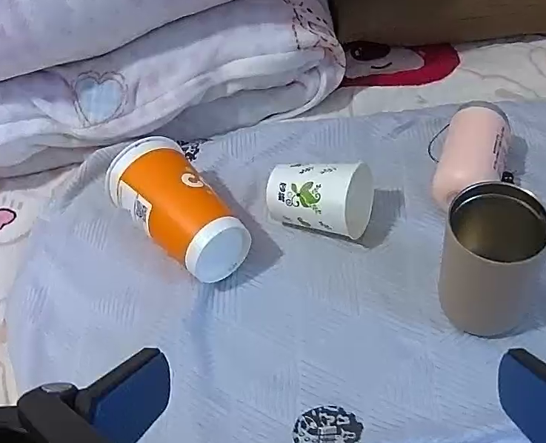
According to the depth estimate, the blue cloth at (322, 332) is 437 millimeters from the camera.
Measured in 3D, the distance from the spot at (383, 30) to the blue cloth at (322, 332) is 420 millimeters.
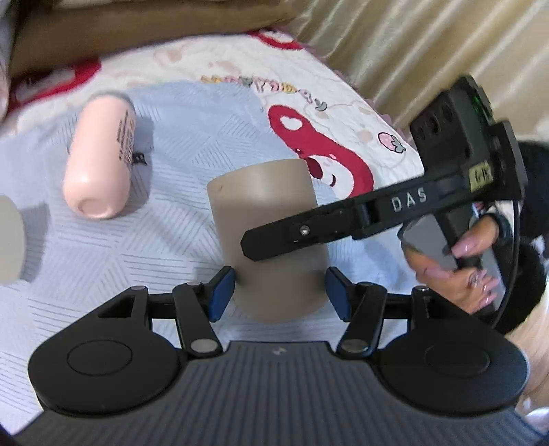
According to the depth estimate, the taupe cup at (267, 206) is 135 millimeters from the camera.
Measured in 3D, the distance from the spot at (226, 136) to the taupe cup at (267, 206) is 195 millimeters.
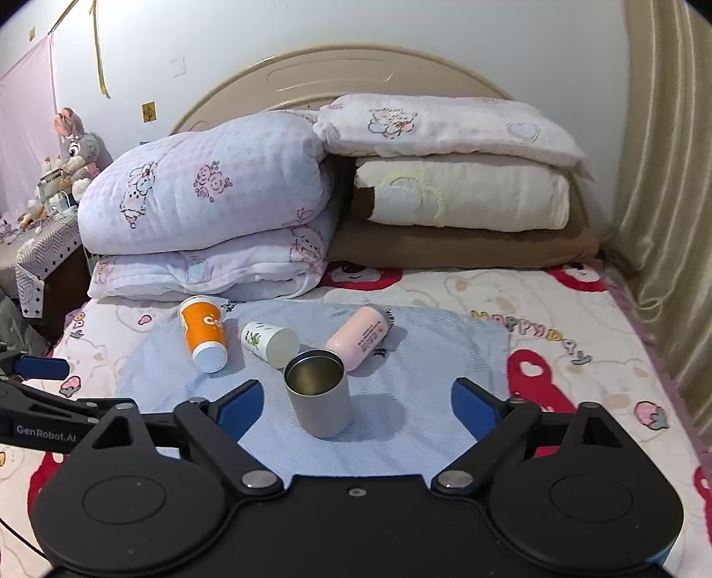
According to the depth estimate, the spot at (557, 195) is 595 millimeters from the camera.
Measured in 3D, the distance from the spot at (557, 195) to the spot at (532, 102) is 530 millimeters.
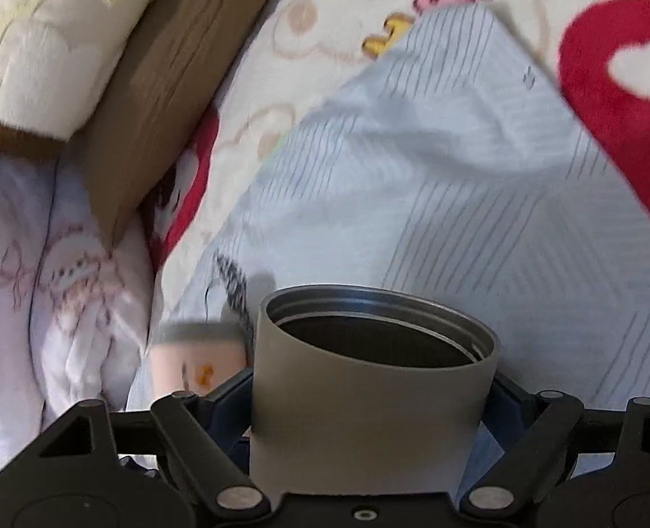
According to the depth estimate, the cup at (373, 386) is 95 millimeters from the camera.
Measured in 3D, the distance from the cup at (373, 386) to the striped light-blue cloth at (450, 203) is 108 millimeters.
